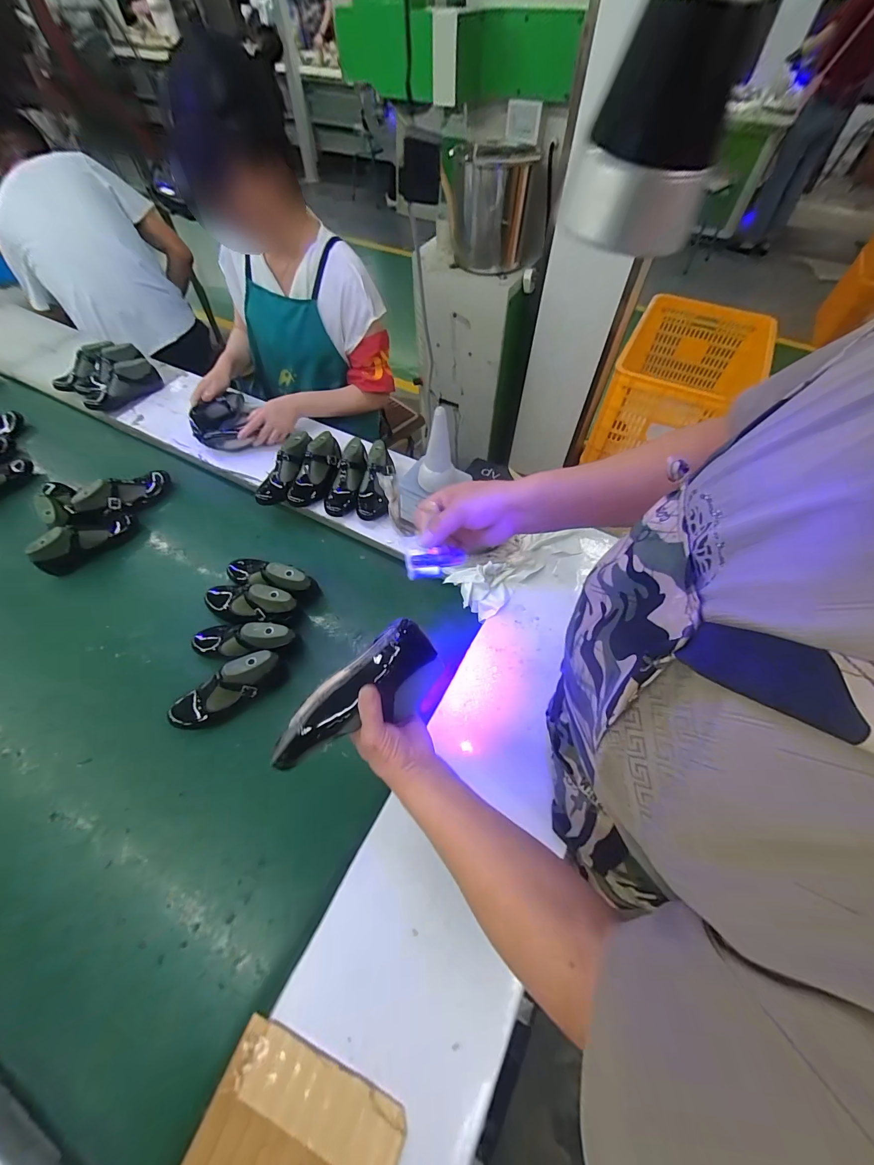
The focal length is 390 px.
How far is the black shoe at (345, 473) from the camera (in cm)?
85.7
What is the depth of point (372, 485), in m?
0.818
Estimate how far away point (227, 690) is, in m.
0.627
